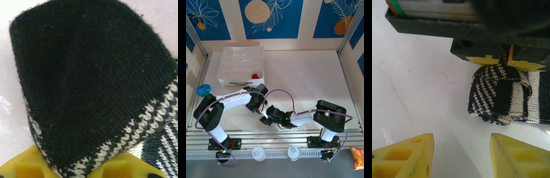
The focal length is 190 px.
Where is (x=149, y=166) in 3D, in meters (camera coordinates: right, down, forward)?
(0.021, 0.028, 0.071)

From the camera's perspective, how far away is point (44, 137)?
6.2cm

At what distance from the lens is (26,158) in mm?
74

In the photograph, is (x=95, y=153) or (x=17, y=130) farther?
(x=17, y=130)

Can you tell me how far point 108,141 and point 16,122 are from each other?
55mm

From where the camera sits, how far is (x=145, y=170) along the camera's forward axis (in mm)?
68

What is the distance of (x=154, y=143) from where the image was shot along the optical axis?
10.4 cm

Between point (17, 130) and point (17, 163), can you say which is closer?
point (17, 163)

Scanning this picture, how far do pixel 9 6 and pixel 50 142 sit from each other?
2.28 inches

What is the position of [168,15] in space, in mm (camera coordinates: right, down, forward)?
(35, -33, 88)

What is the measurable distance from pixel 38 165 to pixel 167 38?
78mm

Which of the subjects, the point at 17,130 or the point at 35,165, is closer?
the point at 35,165

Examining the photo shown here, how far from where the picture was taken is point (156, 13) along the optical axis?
0.285 ft

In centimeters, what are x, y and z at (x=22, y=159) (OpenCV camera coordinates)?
(-2.6, 2.7, 7.4)

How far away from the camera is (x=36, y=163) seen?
72mm

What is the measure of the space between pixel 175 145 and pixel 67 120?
7.2 cm

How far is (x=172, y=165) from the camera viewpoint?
0.109 m

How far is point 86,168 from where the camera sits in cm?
6.4

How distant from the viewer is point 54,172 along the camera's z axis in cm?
6.6

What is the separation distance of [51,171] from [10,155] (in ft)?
0.147
